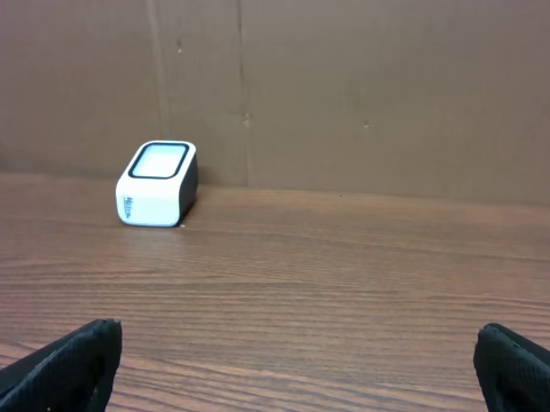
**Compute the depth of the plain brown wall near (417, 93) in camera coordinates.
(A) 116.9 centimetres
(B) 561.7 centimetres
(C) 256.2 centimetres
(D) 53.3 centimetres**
D

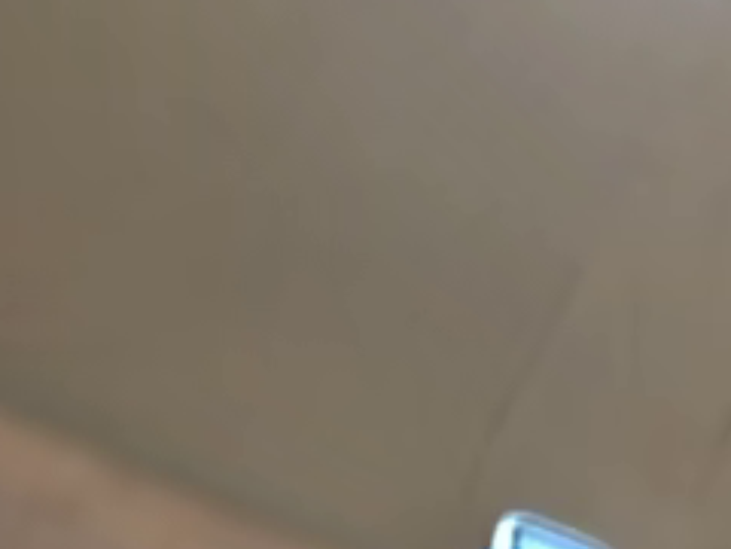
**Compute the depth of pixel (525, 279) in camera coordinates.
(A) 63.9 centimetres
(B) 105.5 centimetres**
A

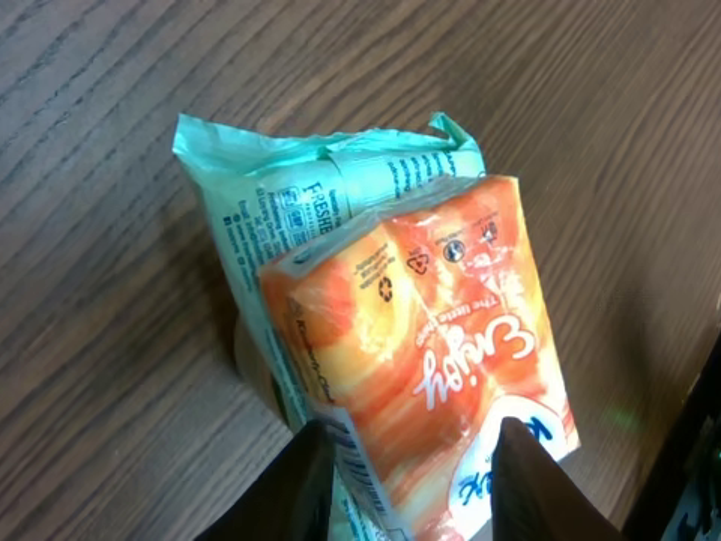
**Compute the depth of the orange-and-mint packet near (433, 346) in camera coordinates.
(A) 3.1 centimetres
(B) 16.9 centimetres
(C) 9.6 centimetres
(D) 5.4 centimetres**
C

